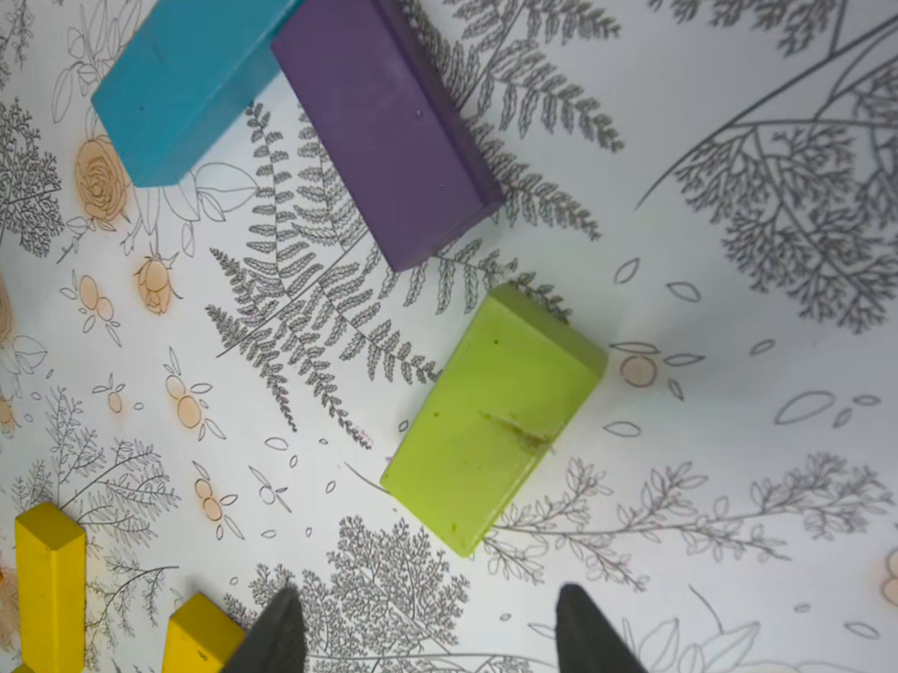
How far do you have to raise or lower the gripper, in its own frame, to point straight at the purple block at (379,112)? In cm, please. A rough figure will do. It's 8 centimeters up in the gripper's frame.
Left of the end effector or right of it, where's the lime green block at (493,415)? Right.
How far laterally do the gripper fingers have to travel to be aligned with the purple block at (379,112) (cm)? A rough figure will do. Left 1 centimeter.
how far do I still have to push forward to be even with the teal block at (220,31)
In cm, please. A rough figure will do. 8 centimeters.
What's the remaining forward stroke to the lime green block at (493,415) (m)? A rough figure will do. 0.04 meters.
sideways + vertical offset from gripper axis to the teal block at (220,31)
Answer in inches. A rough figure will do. The gripper should go 2 inches left and 4 inches up.
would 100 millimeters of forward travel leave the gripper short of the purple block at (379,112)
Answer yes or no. No.
